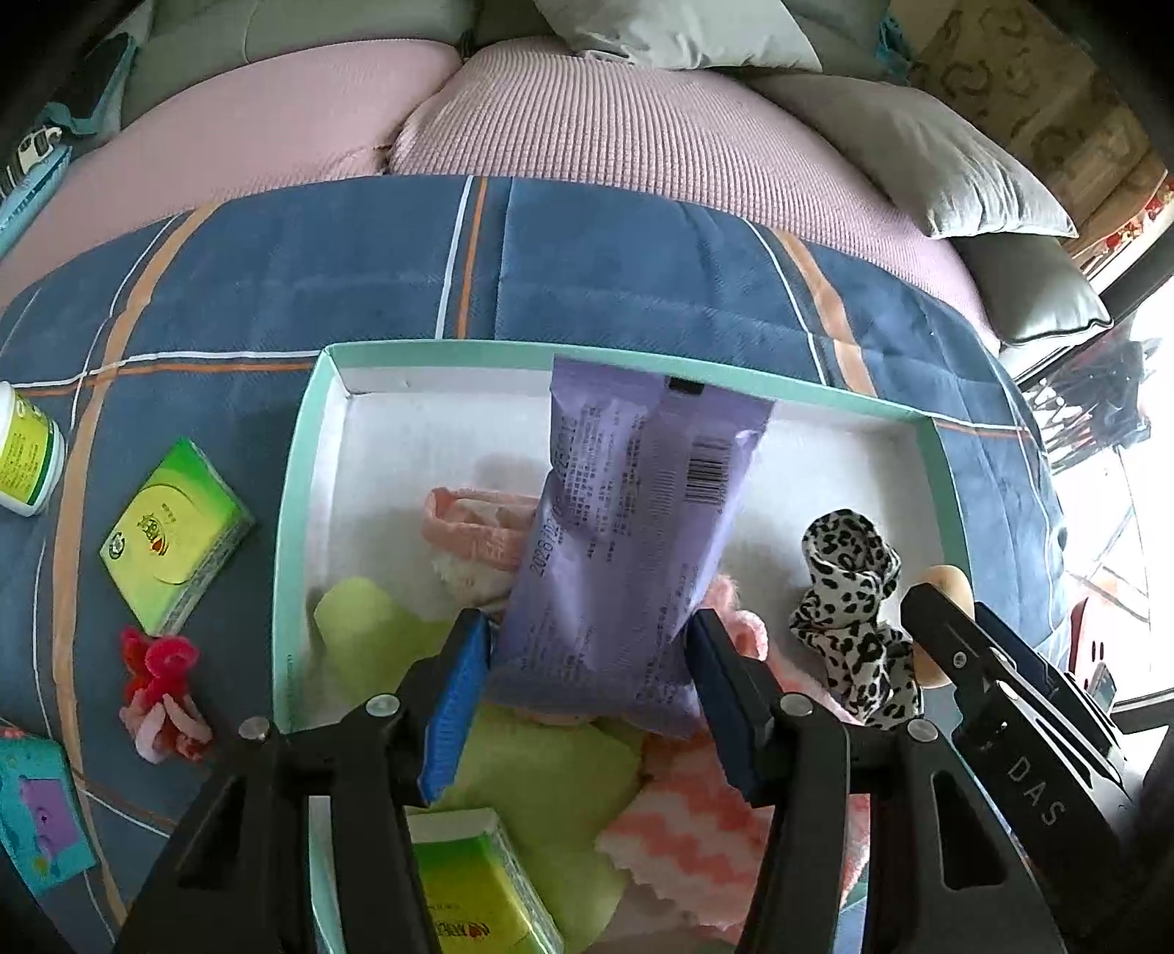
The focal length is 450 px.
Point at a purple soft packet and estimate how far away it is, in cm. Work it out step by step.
Location: (632, 529)
Opposite edges: (529, 529), (716, 569)
Size in pixels = sqrt((716 - 529)^2 + (569 - 529)^2) = 191 px
Physical size ≈ 4.9 cm
Depth = focal length * physical size / size in pixels = 450 * 4.9 / 191 = 11.5 cm
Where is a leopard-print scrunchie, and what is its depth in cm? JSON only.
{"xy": [852, 588], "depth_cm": 13.6}
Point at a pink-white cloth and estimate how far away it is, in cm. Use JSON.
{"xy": [698, 837], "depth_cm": 10.3}
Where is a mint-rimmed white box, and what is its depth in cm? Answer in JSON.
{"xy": [294, 470], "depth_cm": 11.8}
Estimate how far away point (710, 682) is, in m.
0.09
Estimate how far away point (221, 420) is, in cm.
14.2
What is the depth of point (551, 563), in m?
0.11
